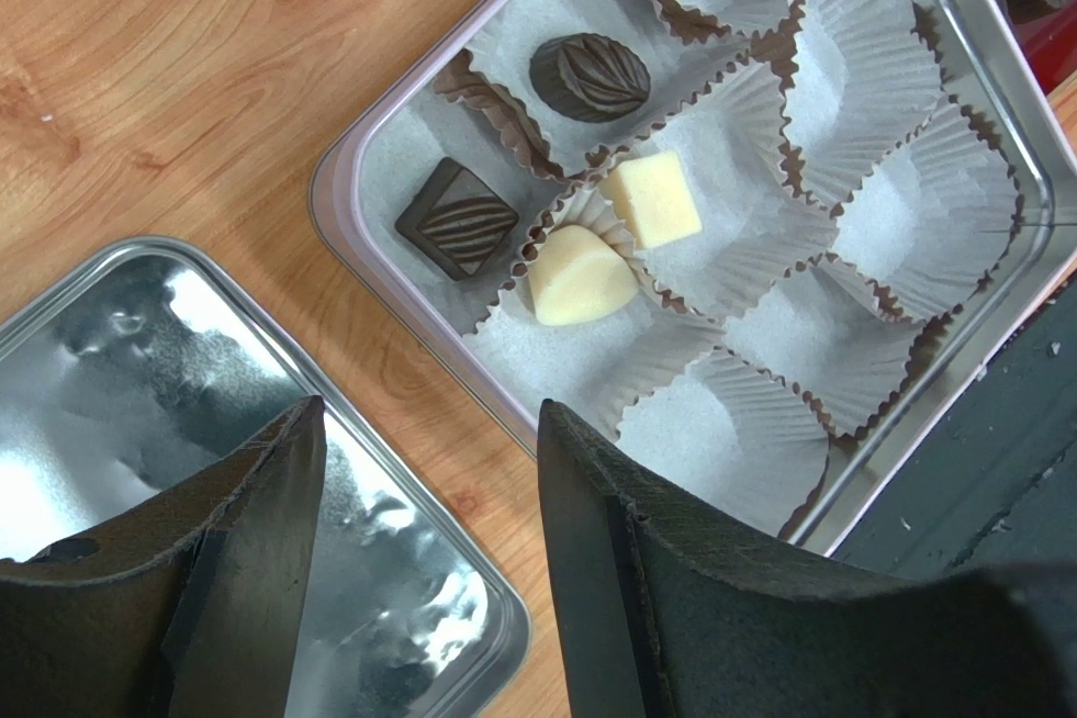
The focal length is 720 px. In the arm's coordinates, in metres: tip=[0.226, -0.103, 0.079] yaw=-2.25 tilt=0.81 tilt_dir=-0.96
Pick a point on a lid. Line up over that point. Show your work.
Lid: at (135, 406)
Where the gripper would land: (365, 367)
Error right in the picture ≈ -0.065 m
Error up in the picture ≈ -0.009 m
Picture right, in the arm's axes = (cos(yaw), sin(yaw)) = (cos(-2.25), sin(-2.25)) = (-0.628, -0.778)
Picture up, in the arm's axes = (-sin(yaw), cos(yaw)) = (0.778, -0.628)
Move = error right * picture right + error up * picture up = -0.065 * (-0.628, -0.778) + (-0.009) * (0.778, -0.628) = (0.034, 0.056) m
Goal = tip + move = (0.226, -0.103) + (0.034, 0.056) = (0.260, -0.047) m
Length of the move = sqrt(0.034^2 + 0.056^2) = 0.066 m
Lined up before moving (within 0.02 m)? 0.066 >= 0.02, so no
